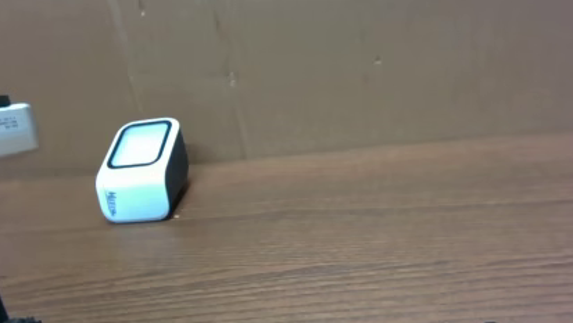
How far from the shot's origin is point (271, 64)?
0.600 m

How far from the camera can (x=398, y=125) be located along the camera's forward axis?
60.9 cm

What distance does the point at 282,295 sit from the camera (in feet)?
1.234

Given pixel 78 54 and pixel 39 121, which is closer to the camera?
pixel 78 54

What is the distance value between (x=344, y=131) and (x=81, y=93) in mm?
391

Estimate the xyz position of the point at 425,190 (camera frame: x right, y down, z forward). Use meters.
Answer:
(0.151, 0.032, 0.501)

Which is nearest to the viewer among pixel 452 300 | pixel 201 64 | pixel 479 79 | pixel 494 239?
pixel 452 300

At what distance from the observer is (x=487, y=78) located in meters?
0.570

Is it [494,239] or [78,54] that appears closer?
[494,239]

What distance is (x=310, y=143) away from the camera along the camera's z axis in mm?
637

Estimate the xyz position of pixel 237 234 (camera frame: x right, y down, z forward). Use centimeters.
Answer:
(-5.2, 7.8, 47.3)

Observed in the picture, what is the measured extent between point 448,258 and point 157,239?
0.983 feet

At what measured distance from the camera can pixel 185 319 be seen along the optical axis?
0.365 m

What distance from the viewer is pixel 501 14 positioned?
1.772 feet

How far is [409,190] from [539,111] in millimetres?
212

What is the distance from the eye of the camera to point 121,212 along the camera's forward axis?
524mm

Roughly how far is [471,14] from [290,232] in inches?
13.08

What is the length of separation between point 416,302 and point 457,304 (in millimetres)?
29

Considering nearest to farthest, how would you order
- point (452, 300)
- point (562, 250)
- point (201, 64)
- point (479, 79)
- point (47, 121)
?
point (452, 300) < point (562, 250) < point (479, 79) < point (201, 64) < point (47, 121)

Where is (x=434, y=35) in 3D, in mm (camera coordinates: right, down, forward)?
(177, -151, 558)

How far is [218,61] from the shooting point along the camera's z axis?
608mm

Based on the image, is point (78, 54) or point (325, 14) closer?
point (325, 14)

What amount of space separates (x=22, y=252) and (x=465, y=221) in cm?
48.9
